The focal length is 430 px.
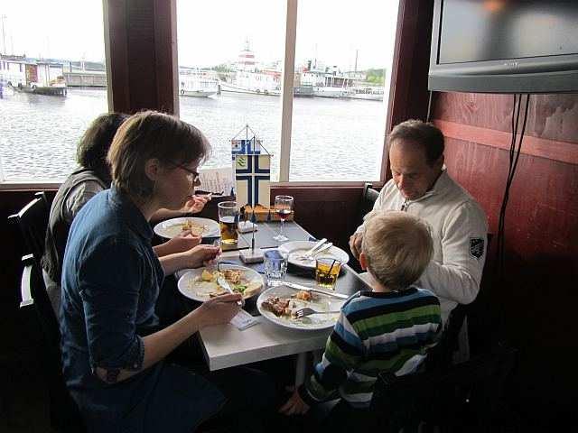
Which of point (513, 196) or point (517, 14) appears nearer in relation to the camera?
point (517, 14)

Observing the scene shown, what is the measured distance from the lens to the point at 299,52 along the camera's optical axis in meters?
2.50

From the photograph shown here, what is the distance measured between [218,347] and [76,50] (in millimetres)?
1887

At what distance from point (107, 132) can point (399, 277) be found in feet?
4.12

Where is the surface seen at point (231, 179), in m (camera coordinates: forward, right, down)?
(2.45, -0.33, -0.21)

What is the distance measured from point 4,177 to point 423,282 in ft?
7.01

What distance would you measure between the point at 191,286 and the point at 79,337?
0.39 m

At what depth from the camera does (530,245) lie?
1938mm

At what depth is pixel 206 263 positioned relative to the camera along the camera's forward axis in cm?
157

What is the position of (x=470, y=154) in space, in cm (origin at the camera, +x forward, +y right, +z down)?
(236, 100, -34)

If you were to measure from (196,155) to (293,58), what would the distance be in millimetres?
1574

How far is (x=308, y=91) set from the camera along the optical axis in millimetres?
2605

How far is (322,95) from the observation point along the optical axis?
104 inches

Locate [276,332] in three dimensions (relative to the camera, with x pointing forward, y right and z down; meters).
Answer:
(1.18, -0.03, 0.32)

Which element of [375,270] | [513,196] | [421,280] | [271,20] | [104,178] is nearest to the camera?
[375,270]

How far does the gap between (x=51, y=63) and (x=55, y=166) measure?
540 mm

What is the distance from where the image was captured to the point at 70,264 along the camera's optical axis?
41.7 inches

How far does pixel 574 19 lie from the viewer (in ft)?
4.42

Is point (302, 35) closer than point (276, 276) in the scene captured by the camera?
No

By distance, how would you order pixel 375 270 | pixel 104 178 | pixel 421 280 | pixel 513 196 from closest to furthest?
pixel 375 270 < pixel 421 280 < pixel 104 178 < pixel 513 196

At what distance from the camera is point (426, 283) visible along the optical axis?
1385mm

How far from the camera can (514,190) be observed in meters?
2.04

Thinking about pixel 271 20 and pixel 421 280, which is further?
pixel 271 20
